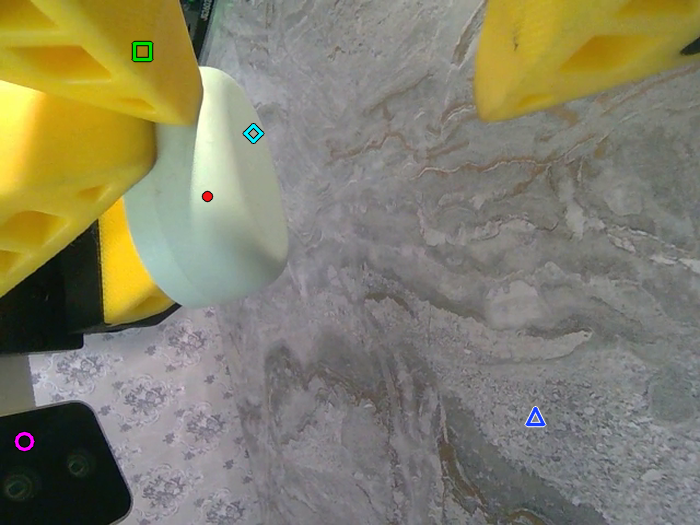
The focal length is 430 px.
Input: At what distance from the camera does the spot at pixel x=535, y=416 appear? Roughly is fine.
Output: 14 centimetres.
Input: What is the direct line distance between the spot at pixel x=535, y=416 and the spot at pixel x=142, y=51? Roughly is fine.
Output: 15 centimetres.
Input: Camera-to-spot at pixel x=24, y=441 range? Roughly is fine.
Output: 12 centimetres.
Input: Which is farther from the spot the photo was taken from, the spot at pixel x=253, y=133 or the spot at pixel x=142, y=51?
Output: The spot at pixel x=253, y=133.
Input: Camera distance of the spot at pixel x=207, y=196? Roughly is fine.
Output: 9 centimetres.
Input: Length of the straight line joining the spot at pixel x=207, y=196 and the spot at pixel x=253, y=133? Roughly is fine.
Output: 3 centimetres.
